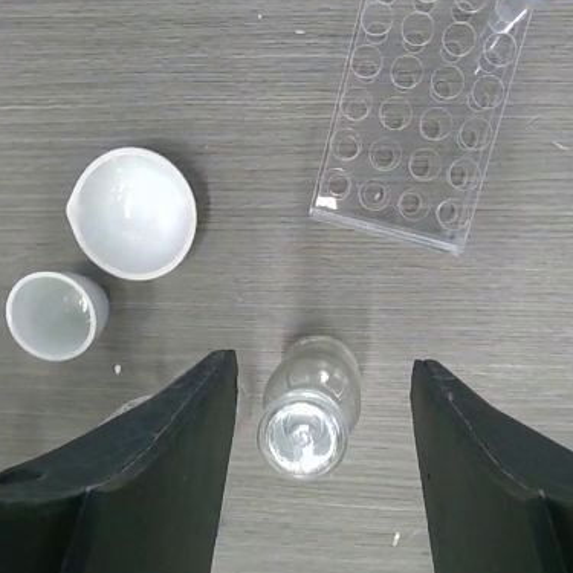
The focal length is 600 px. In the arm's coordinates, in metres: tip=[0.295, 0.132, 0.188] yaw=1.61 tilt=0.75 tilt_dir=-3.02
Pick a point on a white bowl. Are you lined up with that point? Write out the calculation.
White bowl: pixel (132, 211)
Going straight down, the gripper lands at: (353, 294)
Offset right in the image ≈ -0.111 m
Offset up in the image ≈ 0.042 m
Image right, in the arm's axes = (cos(yaw), sin(yaw)) = (cos(1.61), sin(1.61)) = (-0.039, 0.999)
Image up, in the arm's axes = (-sin(yaw), cos(yaw)) = (-0.999, -0.039)
Move = offset right × image right + offset up × image up = -0.111 × (-0.039, 0.999) + 0.042 × (-0.999, -0.039) = (-0.038, -0.113) m
Target = tip + move = (0.295, 0.132) + (-0.038, -0.113) = (0.257, 0.019) m
Length of the move = √((-0.038)² + (-0.113)²) = 0.119 m
Lined up (within 0.02 m)? 0.119 ≥ 0.02, so no
